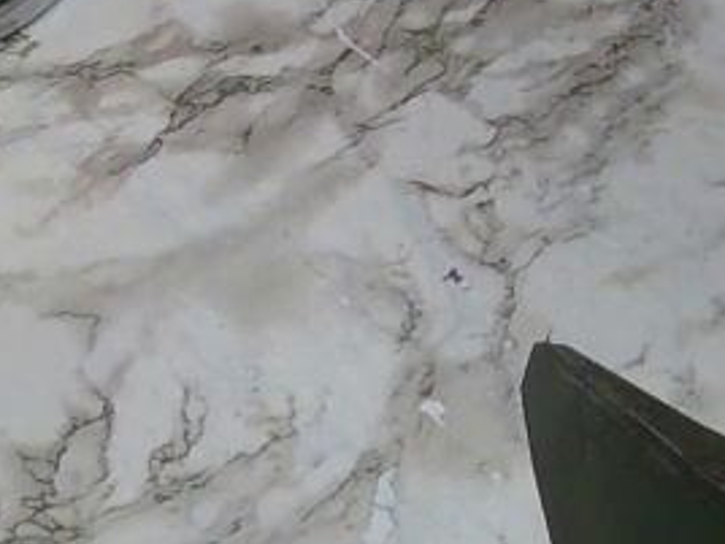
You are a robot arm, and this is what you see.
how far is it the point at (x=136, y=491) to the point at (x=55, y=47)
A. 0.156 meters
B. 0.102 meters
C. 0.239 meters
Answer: A.
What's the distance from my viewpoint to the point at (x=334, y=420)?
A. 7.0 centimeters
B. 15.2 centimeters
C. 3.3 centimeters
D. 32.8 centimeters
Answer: D.
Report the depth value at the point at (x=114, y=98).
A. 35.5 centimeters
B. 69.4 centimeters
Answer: A.
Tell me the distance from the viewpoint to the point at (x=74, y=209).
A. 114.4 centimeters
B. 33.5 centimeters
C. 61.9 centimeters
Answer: B.
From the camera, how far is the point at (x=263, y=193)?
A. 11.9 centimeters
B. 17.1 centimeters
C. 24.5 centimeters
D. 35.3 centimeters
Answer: D.
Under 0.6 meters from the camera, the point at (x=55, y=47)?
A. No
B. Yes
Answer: B.
